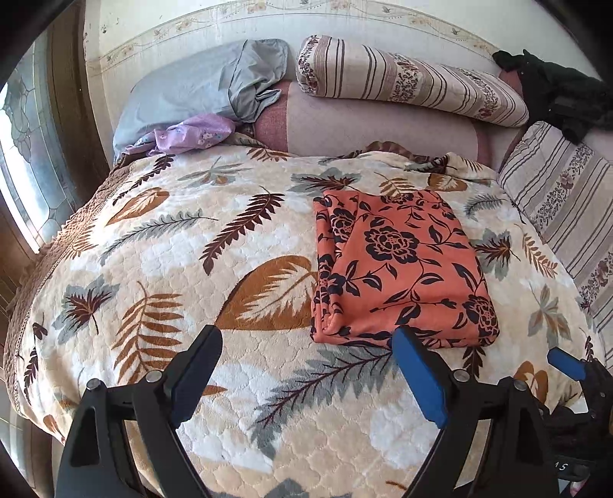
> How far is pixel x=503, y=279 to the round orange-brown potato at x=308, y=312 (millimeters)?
not in view
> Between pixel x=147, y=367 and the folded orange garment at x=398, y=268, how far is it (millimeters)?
306
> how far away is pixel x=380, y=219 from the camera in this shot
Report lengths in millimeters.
310
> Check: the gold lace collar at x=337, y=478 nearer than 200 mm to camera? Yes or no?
can't see any gold lace collar
